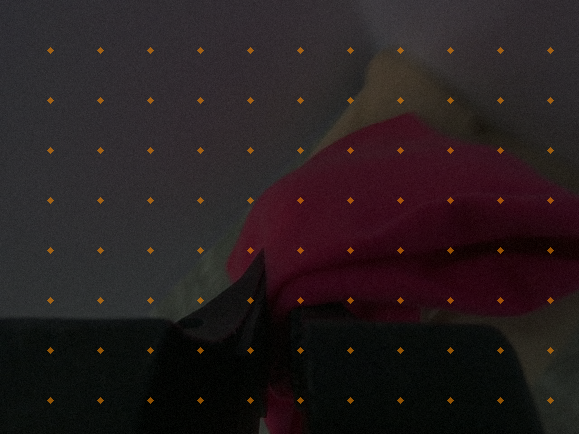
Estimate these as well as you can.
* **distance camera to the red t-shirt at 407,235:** 10 cm
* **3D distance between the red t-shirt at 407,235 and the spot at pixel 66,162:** 23 cm
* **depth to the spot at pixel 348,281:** 10 cm
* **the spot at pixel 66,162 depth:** 23 cm
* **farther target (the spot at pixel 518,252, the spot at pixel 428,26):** the spot at pixel 428,26
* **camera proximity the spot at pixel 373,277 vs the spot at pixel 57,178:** the spot at pixel 373,277
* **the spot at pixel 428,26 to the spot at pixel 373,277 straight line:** 21 cm
